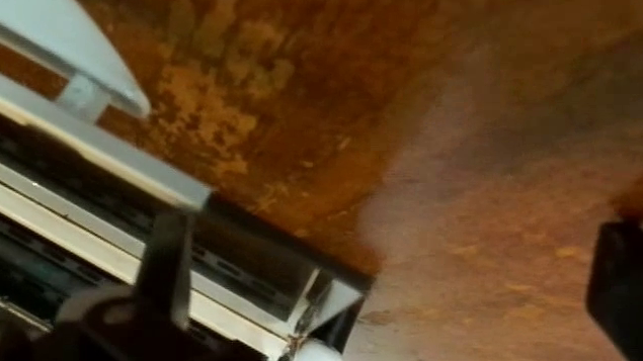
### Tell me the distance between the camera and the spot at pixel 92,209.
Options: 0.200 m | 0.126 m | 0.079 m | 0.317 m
0.317 m

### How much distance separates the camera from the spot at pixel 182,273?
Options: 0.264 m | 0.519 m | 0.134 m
0.134 m

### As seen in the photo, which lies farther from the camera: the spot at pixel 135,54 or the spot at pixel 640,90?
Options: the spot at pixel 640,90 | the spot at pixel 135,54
the spot at pixel 135,54

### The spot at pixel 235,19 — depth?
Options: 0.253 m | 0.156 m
0.156 m

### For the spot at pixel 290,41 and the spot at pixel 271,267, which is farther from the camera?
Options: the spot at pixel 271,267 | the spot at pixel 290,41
the spot at pixel 271,267

